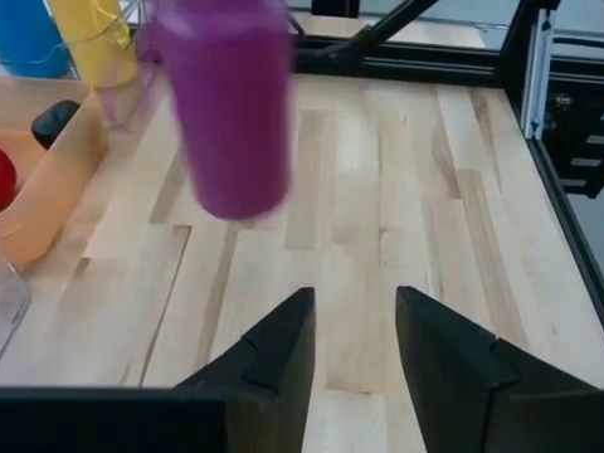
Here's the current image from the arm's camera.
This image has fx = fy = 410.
Checking: how far is the spot at pixel (313, 154) from my camera right now?

Estimated at 45.7cm.

Checking: how far is the spot at pixel (480, 394) from my camera right now?

Estimated at 6.2cm.

Checking: how far is the spot at pixel (539, 34) from my camera right now?

Estimated at 47.5cm.

Checking: how far is the spot at pixel (25, 408) from my camera right now?

Estimated at 3.6cm.

Checking: how far is the spot at pixel (466, 267) from my camera right now?

Estimated at 36.2cm.

Checking: how far is the spot at pixel (169, 342) from my camera right now?

Estimated at 31.6cm.

For the log: distance between the spot at pixel (313, 154) and the spot at pixel (25, 408)?

My estimate is 43.4cm.

